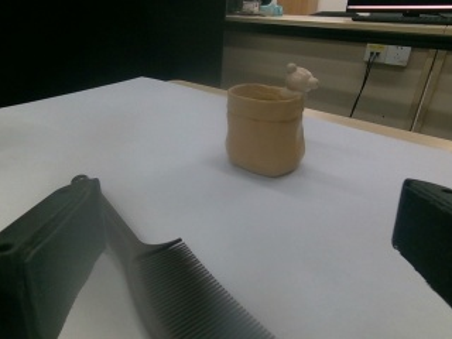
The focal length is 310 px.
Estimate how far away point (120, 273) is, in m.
0.20
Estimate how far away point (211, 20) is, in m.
1.36
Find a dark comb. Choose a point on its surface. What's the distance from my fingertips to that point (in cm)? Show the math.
Where the fingertips would meet: at (244, 186), depth ≈ 11.2 cm
Dark comb: at (188, 308), depth ≈ 17.8 cm
Ahead = object depth - fingertip depth = 17.8 - 11.2 = 6.6 cm
Right of the fingertips ≈ -2.7 cm
Down from the fingertips ≈ 7.5 cm
Straight-line distance = √(ahead² + right² + down²) = √(6.6² + (-2.7)² + 7.5²) = 10.3 cm
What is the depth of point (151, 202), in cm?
27.3
